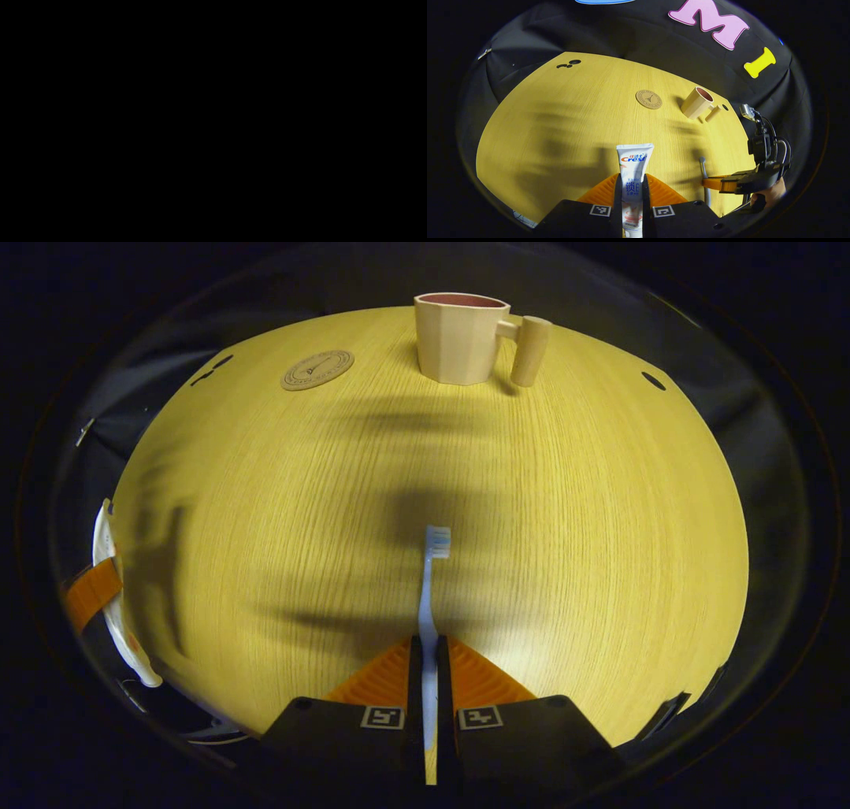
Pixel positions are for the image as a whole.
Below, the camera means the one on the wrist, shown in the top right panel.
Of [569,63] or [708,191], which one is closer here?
[708,191]

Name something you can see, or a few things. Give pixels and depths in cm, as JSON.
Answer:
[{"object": "coaster", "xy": [649, 99], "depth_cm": 37.8}, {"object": "brush handle", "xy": [703, 169], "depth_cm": 26.7}, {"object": "cup", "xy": [698, 102], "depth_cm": 33.4}, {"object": "toothpaste", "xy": [634, 169], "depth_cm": 12.6}]

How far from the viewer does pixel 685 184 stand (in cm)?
22.8

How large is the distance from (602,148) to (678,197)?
0.611 feet

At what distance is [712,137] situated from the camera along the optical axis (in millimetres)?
370

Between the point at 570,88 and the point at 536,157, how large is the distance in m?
0.235

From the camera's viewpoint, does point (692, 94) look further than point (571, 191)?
Yes

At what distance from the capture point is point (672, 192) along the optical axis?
0.091m

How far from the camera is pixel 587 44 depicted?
415 mm

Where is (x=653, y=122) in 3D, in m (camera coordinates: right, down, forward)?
(0.042, 0.012, 0.322)

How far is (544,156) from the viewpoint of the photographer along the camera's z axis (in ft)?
0.555

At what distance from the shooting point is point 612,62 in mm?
475

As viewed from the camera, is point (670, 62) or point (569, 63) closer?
point (569, 63)

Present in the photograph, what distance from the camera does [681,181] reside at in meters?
0.230

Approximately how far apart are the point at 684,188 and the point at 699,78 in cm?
60.6

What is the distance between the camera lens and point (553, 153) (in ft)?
0.595

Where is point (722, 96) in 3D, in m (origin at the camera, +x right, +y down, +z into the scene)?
(0.584, -0.185, 0.663)

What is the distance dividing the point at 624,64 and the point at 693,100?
354mm
